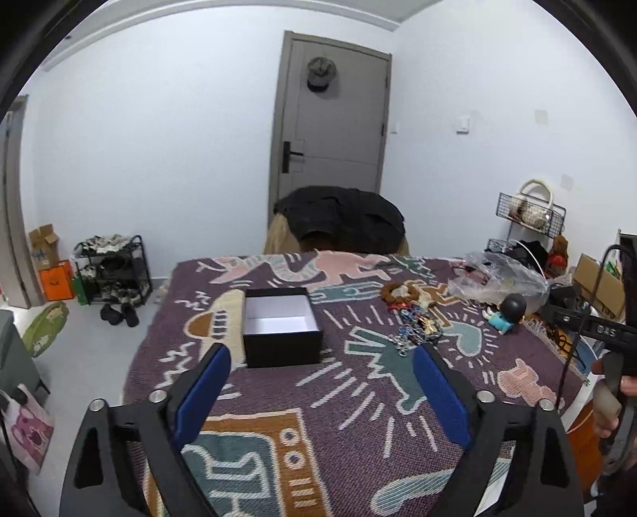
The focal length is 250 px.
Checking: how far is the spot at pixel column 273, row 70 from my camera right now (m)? 1.246 metres
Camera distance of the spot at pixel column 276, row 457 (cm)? 19.7 centimetres
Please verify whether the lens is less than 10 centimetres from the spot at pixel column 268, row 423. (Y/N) N
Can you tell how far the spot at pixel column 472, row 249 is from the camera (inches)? 41.5 inches
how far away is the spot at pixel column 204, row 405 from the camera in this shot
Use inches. 3.1 inches
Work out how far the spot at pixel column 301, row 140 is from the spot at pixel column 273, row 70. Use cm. 60.3 centimetres
